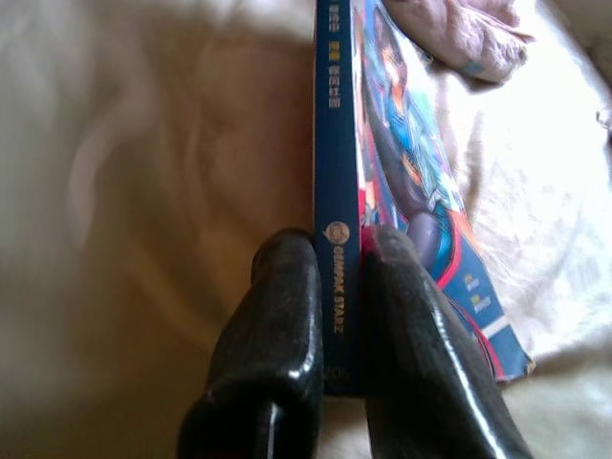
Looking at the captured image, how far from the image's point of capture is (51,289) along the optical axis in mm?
84

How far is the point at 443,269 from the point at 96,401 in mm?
118

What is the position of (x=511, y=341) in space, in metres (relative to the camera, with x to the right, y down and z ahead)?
(0.081, 0.045, 0.149)

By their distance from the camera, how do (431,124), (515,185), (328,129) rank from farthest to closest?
(515,185) > (431,124) > (328,129)

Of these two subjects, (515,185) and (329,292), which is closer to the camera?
(329,292)

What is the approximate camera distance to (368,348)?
0.07m

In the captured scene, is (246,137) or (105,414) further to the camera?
(246,137)

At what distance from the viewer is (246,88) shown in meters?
0.13

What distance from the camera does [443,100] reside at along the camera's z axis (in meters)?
0.25

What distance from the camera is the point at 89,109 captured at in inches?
4.26

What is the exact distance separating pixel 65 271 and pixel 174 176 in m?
0.04

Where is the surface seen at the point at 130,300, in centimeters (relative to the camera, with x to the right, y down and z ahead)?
(-4.1, 1.8, 9.2)

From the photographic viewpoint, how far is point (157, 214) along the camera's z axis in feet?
0.34

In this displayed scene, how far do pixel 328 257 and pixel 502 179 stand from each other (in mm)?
219

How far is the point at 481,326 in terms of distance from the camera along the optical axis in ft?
0.47

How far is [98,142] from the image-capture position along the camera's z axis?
0.345ft

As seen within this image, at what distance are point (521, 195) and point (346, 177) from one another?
214mm

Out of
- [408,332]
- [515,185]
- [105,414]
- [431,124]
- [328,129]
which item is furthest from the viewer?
[515,185]

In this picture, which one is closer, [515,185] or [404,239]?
[404,239]

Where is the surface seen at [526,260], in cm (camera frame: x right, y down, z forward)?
(12.7, 1.9, 21.6)

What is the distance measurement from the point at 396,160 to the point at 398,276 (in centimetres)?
9.5

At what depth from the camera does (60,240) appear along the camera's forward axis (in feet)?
0.29
